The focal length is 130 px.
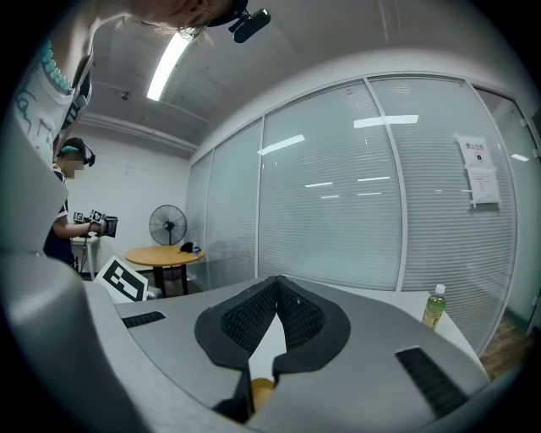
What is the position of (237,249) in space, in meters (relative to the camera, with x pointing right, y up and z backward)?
(-0.396, -0.371, -1.299)

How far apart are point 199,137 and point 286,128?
255.5 cm

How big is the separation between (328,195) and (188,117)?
3308 mm

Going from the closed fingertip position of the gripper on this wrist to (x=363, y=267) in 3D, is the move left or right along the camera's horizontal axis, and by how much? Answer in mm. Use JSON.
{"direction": "right", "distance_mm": 541}

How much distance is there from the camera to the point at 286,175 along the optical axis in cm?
103.3

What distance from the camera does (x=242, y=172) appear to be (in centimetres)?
135.5

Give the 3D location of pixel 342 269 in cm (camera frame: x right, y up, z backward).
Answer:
(43.1, -34.8, -72.7)

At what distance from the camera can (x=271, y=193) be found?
1104 mm

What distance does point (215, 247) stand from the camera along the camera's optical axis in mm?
1581

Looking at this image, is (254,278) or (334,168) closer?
(334,168)

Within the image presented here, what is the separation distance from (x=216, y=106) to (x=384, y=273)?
3532 mm

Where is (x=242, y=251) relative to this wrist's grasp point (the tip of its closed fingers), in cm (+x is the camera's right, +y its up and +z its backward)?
(-33.3, -32.4, -115.4)

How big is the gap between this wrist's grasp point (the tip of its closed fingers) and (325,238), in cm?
79.3

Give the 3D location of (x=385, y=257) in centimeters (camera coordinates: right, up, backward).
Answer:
(63.9, -24.8, -58.9)

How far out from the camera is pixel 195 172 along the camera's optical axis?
2.247 metres

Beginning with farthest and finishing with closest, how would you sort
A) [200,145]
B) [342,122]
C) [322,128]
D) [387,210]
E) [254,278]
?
[200,145] > [254,278] > [322,128] > [342,122] > [387,210]

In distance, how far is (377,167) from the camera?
2.114ft

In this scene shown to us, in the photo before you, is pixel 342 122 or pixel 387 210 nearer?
pixel 387 210

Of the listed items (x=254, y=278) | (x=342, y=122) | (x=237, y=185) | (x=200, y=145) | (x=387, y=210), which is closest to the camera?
(x=387, y=210)

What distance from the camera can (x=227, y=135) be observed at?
1632mm

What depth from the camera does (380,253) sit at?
607 millimetres

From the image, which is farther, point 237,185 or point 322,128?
point 237,185

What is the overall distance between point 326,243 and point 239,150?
1408 millimetres

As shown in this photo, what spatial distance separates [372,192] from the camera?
66.3cm

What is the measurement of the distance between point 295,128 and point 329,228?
35.58 inches

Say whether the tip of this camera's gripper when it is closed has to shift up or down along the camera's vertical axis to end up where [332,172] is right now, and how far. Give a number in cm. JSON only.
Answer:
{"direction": "up", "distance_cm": 34.9}

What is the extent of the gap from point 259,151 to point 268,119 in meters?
0.411
